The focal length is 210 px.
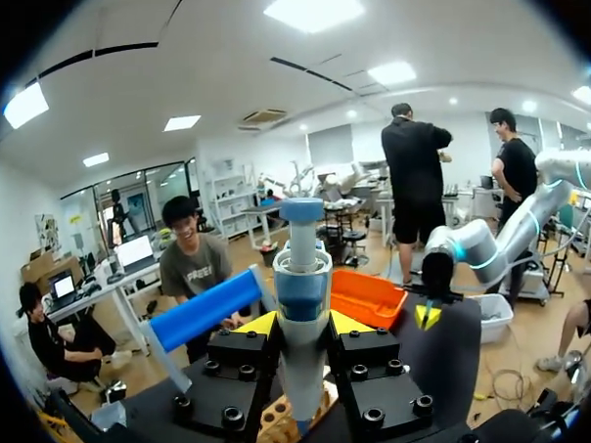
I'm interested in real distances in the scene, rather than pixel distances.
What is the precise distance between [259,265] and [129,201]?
433.6cm

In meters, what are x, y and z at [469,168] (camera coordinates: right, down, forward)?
(3.893, -1.287, 3.372)

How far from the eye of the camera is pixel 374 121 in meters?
4.740

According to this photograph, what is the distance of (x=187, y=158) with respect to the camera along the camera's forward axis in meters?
5.222

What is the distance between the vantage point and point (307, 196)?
3196mm

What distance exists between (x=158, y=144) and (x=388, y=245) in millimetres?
5097

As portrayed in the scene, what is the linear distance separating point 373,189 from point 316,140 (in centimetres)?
290.6

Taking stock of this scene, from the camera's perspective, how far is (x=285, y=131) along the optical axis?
544.5 cm

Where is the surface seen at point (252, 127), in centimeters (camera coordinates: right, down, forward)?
(-99.4, -219.5, 442.6)

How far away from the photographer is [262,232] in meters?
4.959

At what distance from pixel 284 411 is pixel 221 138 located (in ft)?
17.506

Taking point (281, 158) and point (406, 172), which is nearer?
point (406, 172)

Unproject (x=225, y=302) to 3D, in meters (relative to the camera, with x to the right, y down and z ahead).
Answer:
(-0.148, 0.168, 0.394)

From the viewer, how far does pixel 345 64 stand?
2.031 meters

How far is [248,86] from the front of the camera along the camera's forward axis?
2428 mm

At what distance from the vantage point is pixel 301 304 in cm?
8.1

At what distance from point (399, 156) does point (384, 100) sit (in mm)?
2860

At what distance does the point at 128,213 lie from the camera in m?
2.298

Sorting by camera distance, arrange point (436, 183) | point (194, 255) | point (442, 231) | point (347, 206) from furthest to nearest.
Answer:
point (347, 206) → point (436, 183) → point (194, 255) → point (442, 231)

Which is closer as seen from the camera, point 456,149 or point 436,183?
point 436,183

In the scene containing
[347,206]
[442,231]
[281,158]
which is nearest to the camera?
[442,231]

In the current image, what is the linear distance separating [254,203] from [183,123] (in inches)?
111.52
